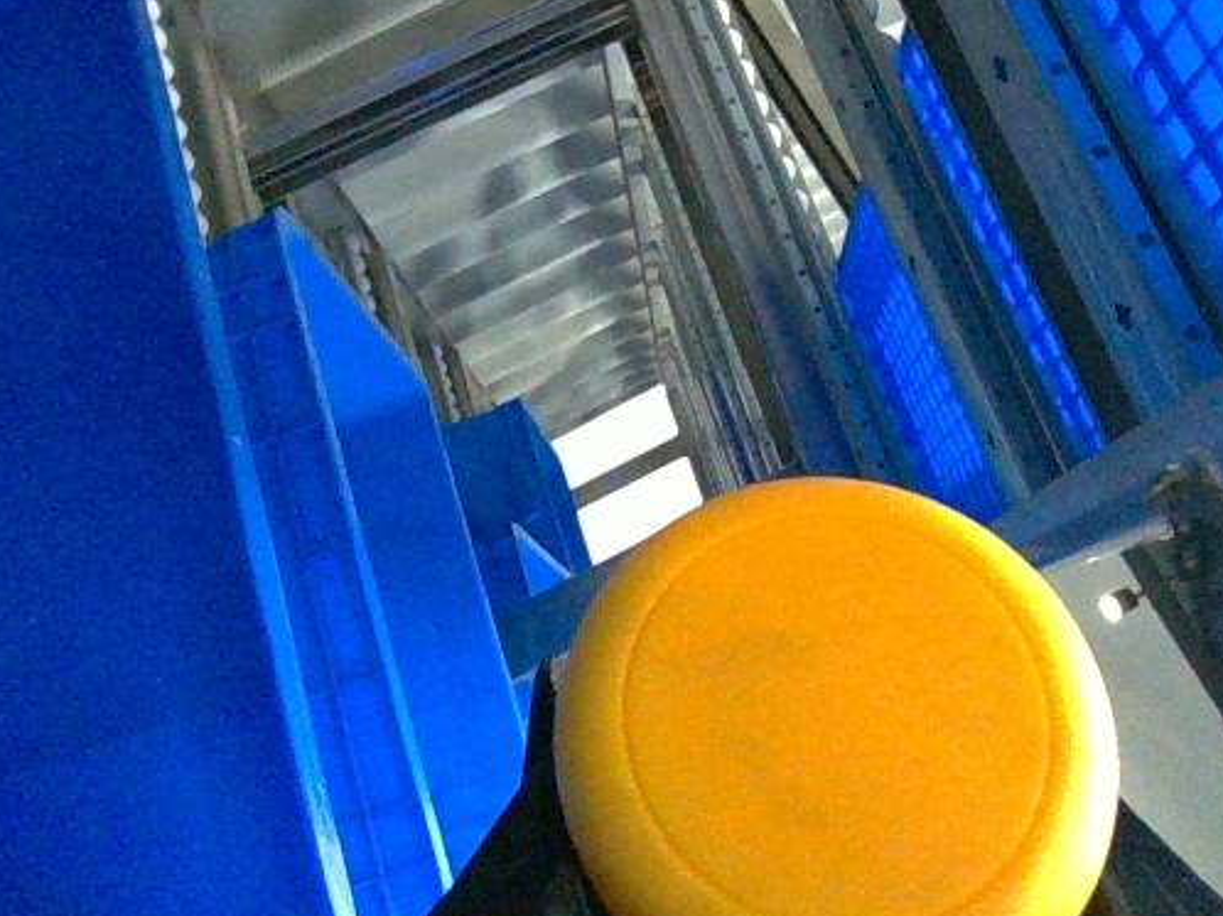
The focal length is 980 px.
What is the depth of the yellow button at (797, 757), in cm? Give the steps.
Real size: about 3.8 cm
Endpoints: (556, 757), (1118, 757)
Apparent size = 1118 - 556 = 562 px
Depth = focal length * real size / apparent size = 980 * 3.8 / 562 = 6.6 cm
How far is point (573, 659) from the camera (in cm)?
7.0
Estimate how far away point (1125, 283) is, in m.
0.345
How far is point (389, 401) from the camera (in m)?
0.848
